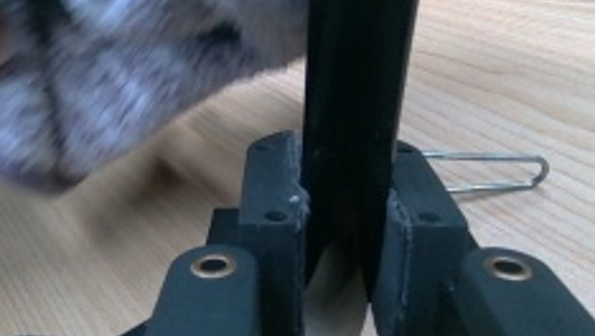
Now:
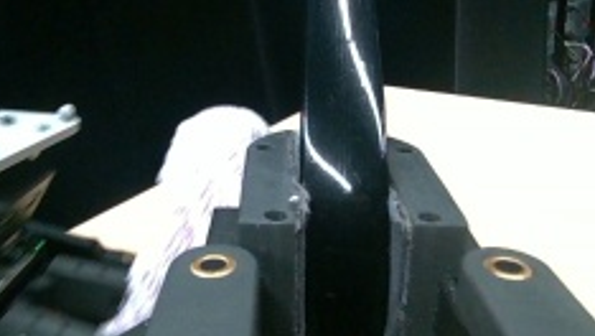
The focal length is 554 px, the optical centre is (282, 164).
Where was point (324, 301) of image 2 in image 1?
moved
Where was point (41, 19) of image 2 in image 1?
out of view
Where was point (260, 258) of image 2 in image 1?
on the gripper
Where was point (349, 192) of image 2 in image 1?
moved
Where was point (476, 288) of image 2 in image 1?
on the gripper
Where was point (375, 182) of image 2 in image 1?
on the gripper
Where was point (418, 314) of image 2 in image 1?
on the gripper
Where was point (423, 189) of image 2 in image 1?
on the gripper
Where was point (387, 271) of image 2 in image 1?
on the gripper
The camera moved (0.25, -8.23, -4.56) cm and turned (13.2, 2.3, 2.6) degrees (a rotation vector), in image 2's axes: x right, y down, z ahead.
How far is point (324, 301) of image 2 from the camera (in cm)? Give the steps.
Same point in image 1: it moved, so can't triangulate
Estimated depth ≈ 9.0 cm
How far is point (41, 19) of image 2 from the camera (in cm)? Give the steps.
Same point in image 1: out of view, so can't triangulate
Estimated depth ≈ 105.1 cm
